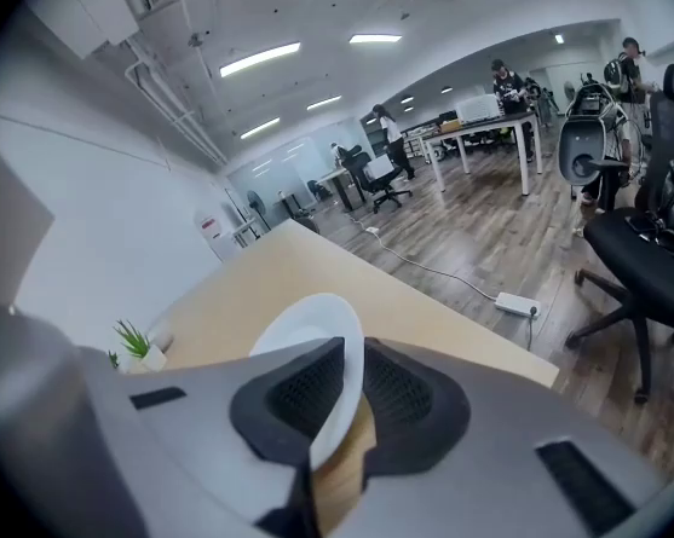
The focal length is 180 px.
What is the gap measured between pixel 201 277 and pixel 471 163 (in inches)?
169.08

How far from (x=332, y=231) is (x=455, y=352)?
286.8 cm

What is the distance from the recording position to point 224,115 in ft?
10.900

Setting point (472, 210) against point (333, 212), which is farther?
point (333, 212)

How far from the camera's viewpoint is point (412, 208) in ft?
6.932

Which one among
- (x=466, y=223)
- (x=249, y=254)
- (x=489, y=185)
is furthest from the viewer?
(x=489, y=185)

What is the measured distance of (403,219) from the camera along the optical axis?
2003 mm

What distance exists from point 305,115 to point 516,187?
18.131 ft

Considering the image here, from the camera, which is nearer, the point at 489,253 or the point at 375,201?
the point at 489,253

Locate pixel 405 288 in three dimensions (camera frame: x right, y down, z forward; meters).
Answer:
(0.065, 0.019, 0.164)

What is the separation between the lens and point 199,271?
172.8 centimetres

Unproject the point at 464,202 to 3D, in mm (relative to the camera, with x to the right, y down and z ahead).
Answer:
(1378, -710, 1619)

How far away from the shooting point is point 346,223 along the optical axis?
9.421ft

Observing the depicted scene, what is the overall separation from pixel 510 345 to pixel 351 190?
16.529 feet

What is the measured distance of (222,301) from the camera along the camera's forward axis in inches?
16.19

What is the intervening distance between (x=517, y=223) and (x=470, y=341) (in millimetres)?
1645

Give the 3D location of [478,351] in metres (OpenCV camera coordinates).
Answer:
(0.086, 0.053, 0.089)

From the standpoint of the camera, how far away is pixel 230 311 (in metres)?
0.338

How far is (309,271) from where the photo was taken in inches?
11.77

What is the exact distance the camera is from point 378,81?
3.353m

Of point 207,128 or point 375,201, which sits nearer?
point 375,201

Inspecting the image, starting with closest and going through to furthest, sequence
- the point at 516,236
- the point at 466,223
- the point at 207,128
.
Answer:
1. the point at 516,236
2. the point at 466,223
3. the point at 207,128

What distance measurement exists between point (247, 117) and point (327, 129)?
94.27 inches
